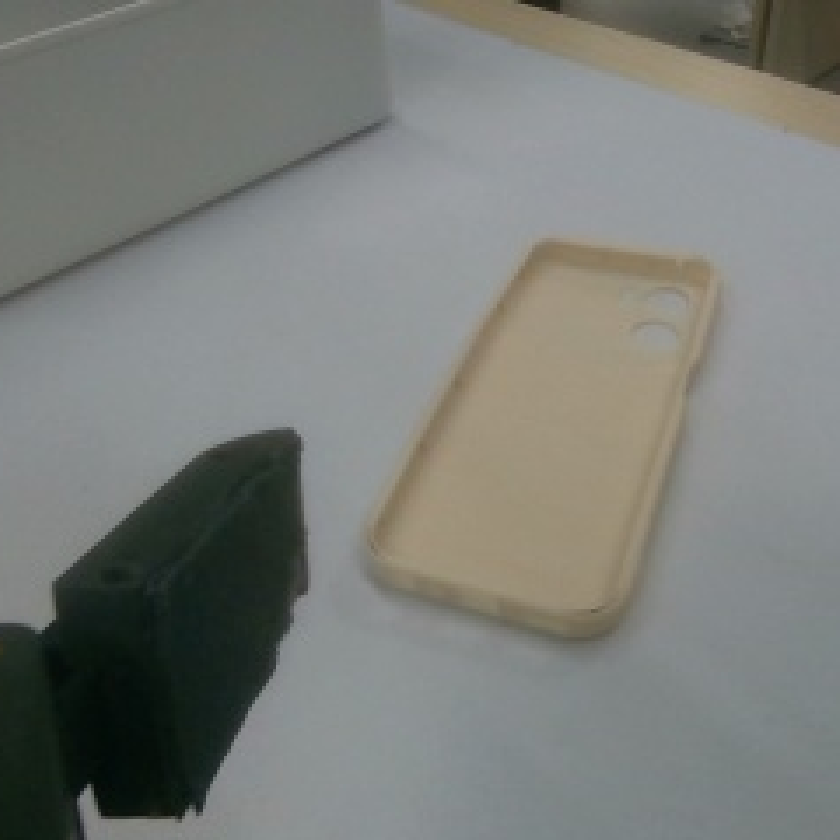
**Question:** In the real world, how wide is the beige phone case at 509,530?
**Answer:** About 3.4 inches.

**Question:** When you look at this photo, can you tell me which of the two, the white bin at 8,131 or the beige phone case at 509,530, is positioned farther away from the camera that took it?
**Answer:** The white bin.

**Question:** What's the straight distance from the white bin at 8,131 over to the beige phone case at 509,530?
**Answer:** About 10.1 inches.

